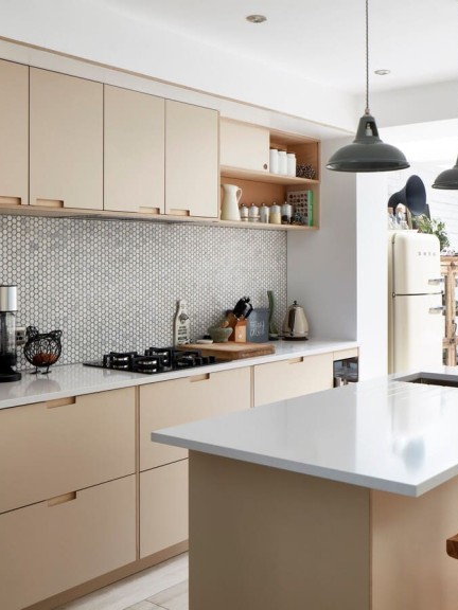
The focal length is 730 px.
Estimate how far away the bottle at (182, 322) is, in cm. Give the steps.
Edges: (181, 299), (181, 345)
True size ~ 27.7 cm
Size in pixels = 345 - 299 = 46 px
Depth = focal length * true size / size in pixels = 730 * 27.7 / 46 = 439.6 cm
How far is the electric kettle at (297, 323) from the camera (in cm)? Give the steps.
Edges: (295, 301), (295, 340)
True size ~ 27.0 cm
Size in pixels = 340 - 301 = 39 px
Depth = focal length * true size / size in pixels = 730 * 27.0 / 39 = 505.4 cm
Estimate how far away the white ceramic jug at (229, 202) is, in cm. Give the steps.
Edges: (231, 184), (230, 221)
True size ~ 22.3 cm
Size in pixels = sqrt((231 - 230)**2 + (221 - 184)**2) = 37 px
Depth = focal length * true size / size in pixels = 730 * 22.3 / 37 = 440.0 cm
